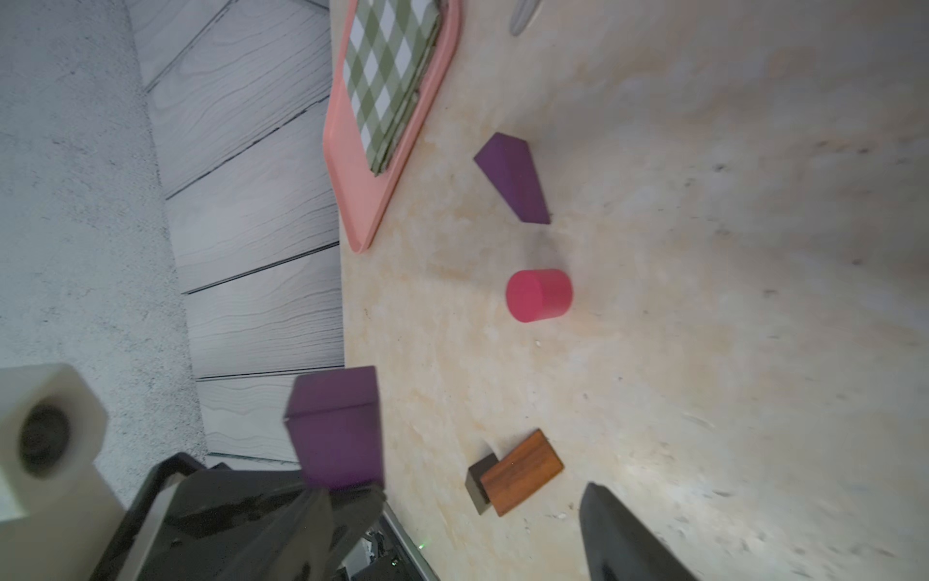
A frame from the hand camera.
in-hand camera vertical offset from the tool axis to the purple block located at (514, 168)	up 7 cm
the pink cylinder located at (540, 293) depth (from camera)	19 cm
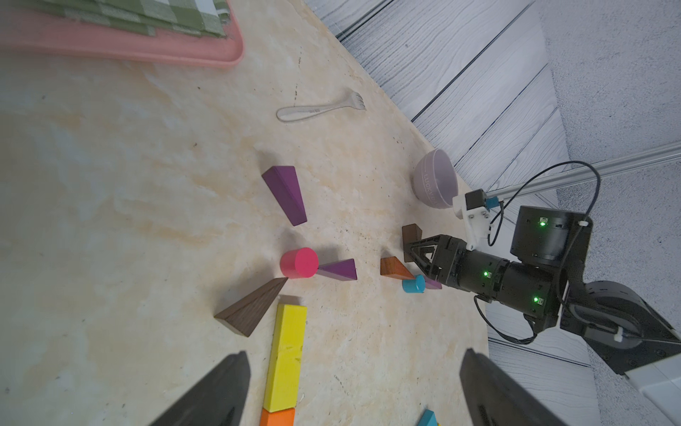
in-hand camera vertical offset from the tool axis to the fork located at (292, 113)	up 7 cm
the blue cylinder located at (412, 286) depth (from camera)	40 cm
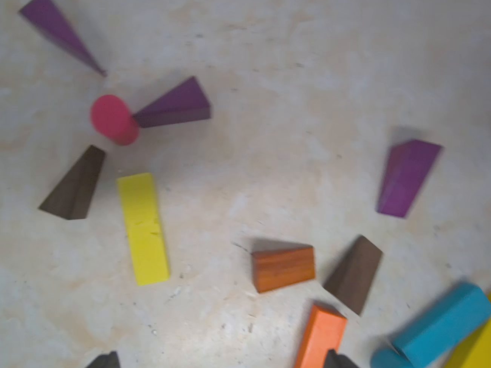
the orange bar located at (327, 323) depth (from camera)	22 cm
